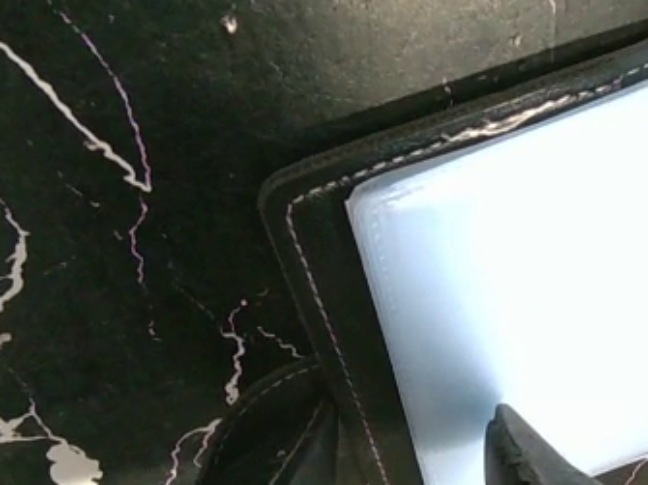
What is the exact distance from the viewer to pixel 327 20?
0.11 meters

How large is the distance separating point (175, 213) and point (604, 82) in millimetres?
68

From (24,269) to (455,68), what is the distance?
0.230ft

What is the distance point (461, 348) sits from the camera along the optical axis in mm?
135

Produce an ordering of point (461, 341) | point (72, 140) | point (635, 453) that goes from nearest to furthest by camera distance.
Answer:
1. point (72, 140)
2. point (461, 341)
3. point (635, 453)

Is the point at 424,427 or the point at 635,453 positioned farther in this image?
the point at 635,453

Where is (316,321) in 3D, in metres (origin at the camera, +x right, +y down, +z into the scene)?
(-0.001, 0.013, 0.129)

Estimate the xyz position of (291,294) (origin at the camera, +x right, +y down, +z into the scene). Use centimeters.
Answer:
(-0.5, 0.9, 12.6)

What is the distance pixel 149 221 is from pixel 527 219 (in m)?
0.06

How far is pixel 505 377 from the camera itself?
0.468 ft

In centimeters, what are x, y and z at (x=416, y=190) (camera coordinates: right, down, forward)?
(1.4, -0.8, 11.4)

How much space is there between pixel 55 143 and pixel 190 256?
0.03 m

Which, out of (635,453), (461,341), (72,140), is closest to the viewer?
(72,140)

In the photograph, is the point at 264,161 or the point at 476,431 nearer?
the point at 264,161

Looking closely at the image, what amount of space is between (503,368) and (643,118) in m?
0.05

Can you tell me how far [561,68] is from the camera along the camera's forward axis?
4.63 inches

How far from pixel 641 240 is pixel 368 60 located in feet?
0.20

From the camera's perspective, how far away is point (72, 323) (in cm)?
12.4

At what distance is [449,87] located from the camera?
0.12 m

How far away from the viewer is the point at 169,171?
4.46 inches

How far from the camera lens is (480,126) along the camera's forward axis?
11.4 centimetres

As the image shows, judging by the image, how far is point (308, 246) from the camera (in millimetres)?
119

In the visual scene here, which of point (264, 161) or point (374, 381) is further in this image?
point (374, 381)
